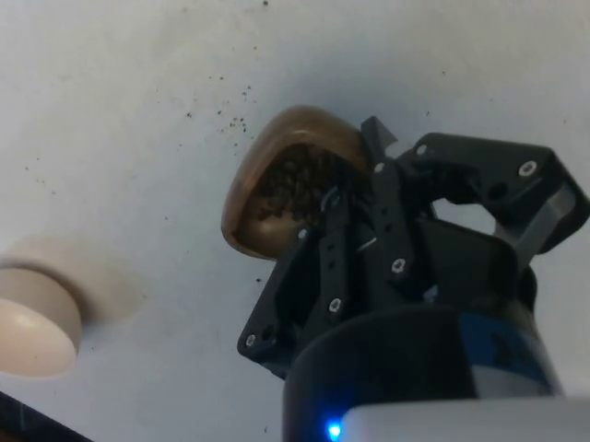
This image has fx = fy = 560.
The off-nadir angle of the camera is 43°.
